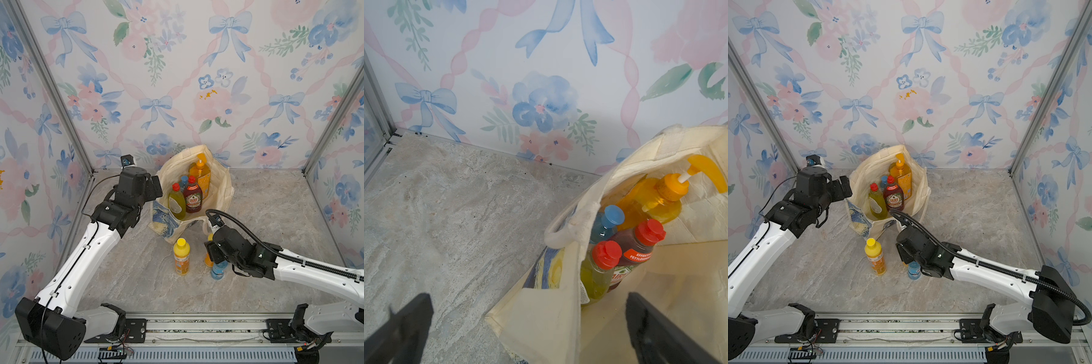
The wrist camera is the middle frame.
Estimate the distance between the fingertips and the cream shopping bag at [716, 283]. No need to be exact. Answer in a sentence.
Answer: The cream shopping bag at [716, 283] is located 0.33 meters from the end effector's fingertips.
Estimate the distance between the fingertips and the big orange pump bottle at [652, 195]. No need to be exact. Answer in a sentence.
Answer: The big orange pump bottle at [652, 195] is located 0.29 meters from the end effector's fingertips.
